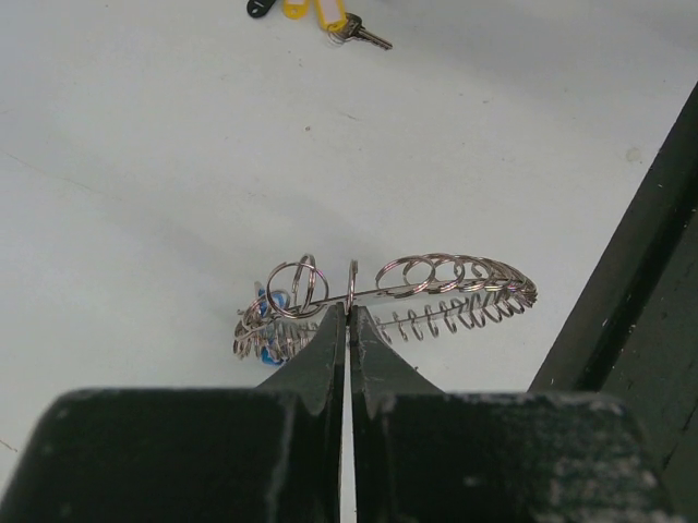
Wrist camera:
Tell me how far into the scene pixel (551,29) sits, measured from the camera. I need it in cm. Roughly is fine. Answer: Approximately 35 cm.
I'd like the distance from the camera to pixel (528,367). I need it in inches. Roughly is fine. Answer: I'd say 12 in.
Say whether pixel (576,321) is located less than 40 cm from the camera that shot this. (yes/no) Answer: yes
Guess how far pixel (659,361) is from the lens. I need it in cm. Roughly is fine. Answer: Depth: 30 cm.
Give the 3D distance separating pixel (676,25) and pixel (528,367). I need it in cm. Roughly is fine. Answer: It comes to 30 cm.
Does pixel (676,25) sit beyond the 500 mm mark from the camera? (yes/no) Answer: no
